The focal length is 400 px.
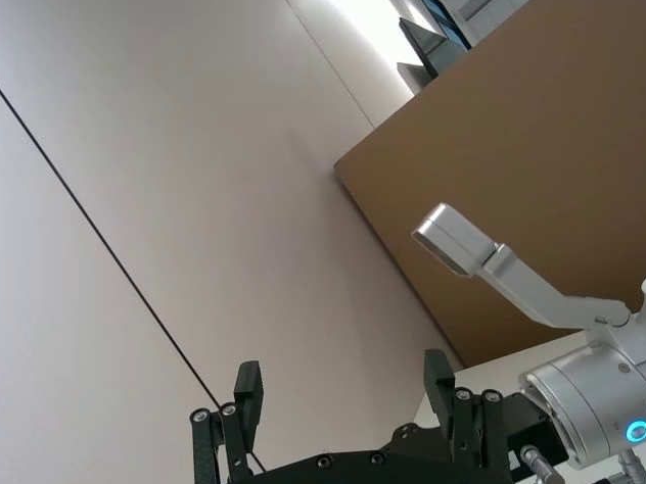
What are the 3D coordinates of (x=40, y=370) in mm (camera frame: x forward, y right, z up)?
(402, -282, -128)

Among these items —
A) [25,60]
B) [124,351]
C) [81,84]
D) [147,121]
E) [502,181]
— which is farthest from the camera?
[502,181]

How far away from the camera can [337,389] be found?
2.205 ft

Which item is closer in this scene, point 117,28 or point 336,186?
point 117,28

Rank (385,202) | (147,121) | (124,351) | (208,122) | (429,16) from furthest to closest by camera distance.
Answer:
(429,16)
(385,202)
(208,122)
(147,121)
(124,351)

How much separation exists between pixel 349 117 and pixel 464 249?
94.3 centimetres

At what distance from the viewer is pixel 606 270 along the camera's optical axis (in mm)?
752

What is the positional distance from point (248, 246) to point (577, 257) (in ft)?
2.034

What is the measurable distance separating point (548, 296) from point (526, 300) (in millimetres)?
13

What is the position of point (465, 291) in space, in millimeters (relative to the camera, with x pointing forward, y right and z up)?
(900, 319, -111)

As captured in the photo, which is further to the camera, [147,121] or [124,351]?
[147,121]

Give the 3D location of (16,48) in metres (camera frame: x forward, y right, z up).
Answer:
(0.513, -0.394, 0.249)

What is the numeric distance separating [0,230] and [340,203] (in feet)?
2.066

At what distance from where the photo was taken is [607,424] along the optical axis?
0.210 m

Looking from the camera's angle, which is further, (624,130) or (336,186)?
(336,186)

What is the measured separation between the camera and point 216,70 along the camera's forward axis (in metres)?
0.776

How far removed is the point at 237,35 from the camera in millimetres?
874

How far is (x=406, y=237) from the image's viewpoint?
35.91 inches

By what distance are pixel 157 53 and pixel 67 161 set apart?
11.35 inches

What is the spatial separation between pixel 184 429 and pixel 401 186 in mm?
620

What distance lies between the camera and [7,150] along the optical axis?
1.523 feet

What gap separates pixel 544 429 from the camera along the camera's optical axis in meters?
0.218

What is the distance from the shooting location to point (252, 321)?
61.6cm
